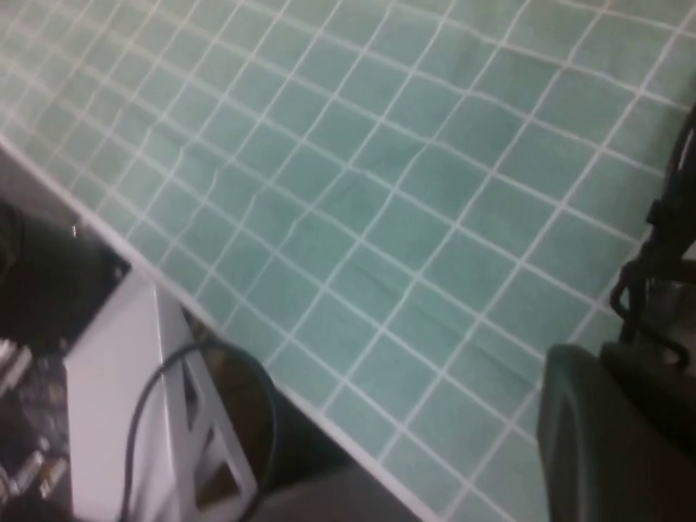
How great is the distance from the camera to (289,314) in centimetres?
44.7

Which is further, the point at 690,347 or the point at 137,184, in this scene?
the point at 137,184

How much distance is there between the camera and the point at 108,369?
19.75 inches

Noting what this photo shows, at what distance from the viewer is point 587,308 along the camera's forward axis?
0.36m

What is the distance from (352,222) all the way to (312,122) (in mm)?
91

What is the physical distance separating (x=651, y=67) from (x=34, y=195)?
520mm

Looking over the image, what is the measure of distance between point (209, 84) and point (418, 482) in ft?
1.17

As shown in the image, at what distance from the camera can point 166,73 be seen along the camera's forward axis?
0.57 meters

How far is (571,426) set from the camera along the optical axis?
0.334 ft

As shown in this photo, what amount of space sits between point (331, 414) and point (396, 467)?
0.175ft

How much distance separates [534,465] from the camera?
35.3cm

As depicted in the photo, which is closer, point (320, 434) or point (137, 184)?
point (320, 434)

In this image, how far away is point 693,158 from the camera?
35.0 cm

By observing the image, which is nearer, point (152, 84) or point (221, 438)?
point (221, 438)

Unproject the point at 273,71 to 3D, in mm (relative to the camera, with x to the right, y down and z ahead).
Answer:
(-56, -159, 517)

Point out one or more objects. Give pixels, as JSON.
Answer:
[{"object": "cable", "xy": [132, 435]}]

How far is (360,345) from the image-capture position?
418mm

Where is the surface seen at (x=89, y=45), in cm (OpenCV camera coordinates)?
(-24.2, -21.8, 63.1)
